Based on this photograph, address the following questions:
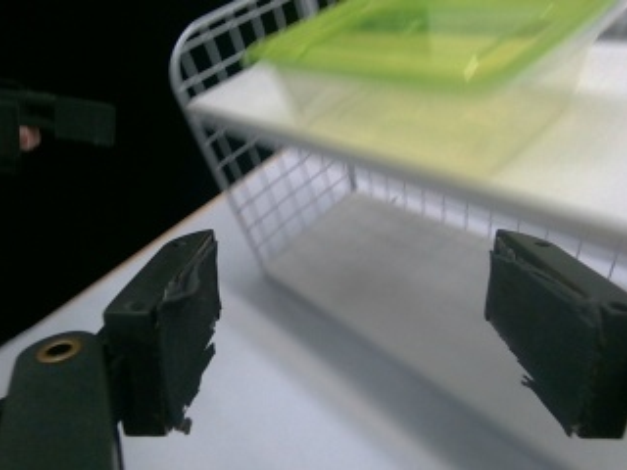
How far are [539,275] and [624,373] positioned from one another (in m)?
0.021

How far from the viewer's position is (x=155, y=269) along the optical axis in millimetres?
81

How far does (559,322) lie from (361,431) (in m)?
0.276

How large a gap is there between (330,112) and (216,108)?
11.0cm

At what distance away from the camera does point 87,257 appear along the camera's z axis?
3.496 ft

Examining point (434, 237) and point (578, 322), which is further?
point (434, 237)

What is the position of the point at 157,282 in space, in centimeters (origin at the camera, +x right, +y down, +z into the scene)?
(-2.8, 0.8, 7.5)

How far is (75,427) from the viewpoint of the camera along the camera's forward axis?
0.051 m

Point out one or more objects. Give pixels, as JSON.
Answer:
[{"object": "container", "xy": [432, 40]}]

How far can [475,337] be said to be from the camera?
0.333 metres

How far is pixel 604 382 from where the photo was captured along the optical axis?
0.222 ft

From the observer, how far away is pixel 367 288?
15.81 inches

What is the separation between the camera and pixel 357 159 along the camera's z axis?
237mm

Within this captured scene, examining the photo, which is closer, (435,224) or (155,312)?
(155,312)

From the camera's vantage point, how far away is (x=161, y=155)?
41.41 inches

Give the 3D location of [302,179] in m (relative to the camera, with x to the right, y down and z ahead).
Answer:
(-0.015, -0.076, 0.579)

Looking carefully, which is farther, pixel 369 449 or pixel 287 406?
pixel 287 406

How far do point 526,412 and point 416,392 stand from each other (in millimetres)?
77
